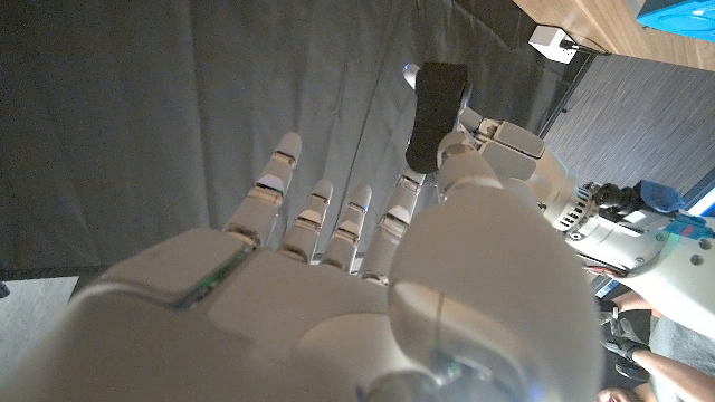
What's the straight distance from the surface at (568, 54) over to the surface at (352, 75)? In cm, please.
~67.5 cm
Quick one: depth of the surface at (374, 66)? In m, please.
~0.588 m
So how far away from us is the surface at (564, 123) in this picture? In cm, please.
~155.3 cm
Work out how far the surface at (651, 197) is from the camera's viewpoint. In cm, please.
~18.1 cm
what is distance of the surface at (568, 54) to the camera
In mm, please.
~744 mm
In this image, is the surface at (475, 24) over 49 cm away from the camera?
yep
